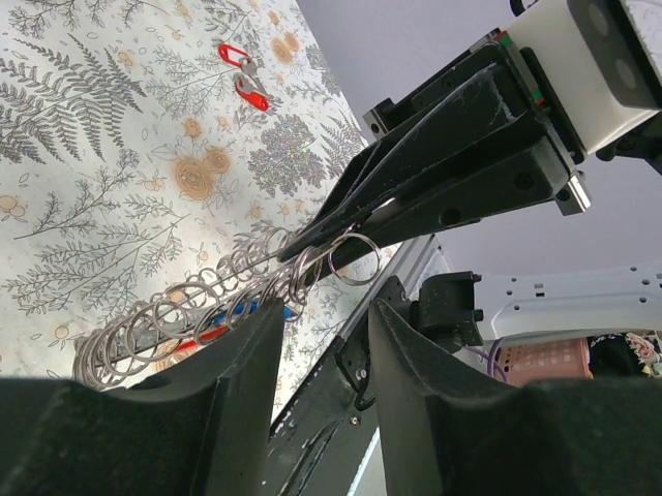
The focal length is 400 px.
(1) So how far away from us is the point at 552,264 in this picture? I need it in mm. Number only.
Solution: 733
(2) So how far away from us is the point at 511,128 in this picture? I need it in mm. Number only.
Solution: 152
(3) So how far away from us is the point at 286,344 in this picture? I need it in mm. Number only.
Solution: 421
(4) So how far away from us is the point at 22,227 in this picture? I need it in mm. Number only.
Solution: 267
(5) So how far away from us is the point at 347,269 in this picture? I need it in mm. Number only.
Solution: 543
